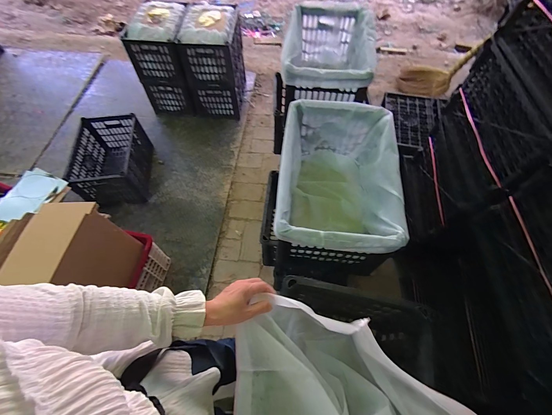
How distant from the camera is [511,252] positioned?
2.305 ft

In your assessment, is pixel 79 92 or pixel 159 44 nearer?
pixel 159 44

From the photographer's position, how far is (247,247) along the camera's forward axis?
1.397 m

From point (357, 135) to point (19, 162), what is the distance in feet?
6.829

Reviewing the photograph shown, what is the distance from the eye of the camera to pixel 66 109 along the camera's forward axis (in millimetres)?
1910

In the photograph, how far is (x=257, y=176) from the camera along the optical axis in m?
1.606

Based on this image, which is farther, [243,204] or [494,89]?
[243,204]

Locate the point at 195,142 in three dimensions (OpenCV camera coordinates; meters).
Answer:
(-0.521, -0.417, 1.702)

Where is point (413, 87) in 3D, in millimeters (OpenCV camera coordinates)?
(1003, -874, 1920)

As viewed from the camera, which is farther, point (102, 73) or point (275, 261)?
point (102, 73)

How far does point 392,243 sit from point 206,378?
0.466 meters

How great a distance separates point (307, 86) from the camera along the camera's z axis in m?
0.932

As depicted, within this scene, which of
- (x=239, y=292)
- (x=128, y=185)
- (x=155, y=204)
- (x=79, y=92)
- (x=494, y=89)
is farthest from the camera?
(x=79, y=92)

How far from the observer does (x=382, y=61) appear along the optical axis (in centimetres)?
221.2

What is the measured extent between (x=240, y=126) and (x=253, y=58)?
2.699 ft

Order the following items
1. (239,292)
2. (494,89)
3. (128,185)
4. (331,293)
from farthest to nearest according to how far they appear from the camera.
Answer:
(128,185)
(494,89)
(331,293)
(239,292)

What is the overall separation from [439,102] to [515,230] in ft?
3.612

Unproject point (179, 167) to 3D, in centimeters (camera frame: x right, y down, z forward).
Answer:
(-60.0, -24.9, 163.2)

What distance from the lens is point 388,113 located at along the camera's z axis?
0.776 m

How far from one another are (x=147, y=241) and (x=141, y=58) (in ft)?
3.633

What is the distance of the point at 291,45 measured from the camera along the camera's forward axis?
906mm

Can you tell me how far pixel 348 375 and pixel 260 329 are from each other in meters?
0.248

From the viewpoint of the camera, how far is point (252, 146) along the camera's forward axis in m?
1.760
